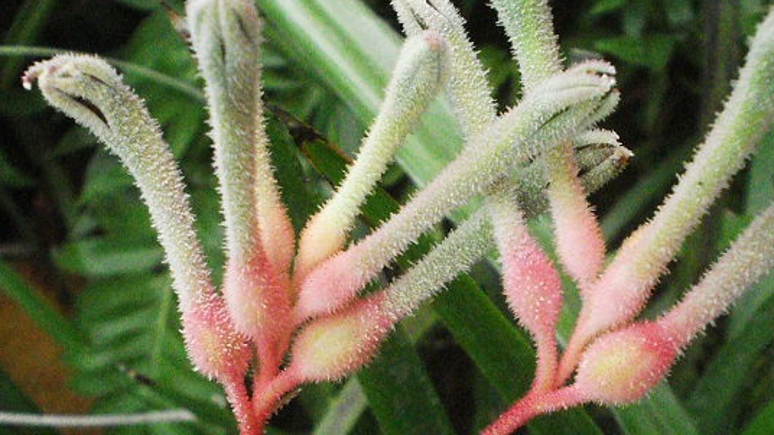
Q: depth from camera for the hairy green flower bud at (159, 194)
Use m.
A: 0.117m from the camera.
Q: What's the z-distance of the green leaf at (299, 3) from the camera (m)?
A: 0.159m from the camera.
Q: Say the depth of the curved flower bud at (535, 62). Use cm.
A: Looks like 11.9cm.
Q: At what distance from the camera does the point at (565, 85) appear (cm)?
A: Roughly 10.7cm.
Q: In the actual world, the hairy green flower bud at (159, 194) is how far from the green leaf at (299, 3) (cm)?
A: Best guess: 5.1cm.
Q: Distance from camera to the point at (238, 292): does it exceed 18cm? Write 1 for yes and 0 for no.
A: 0
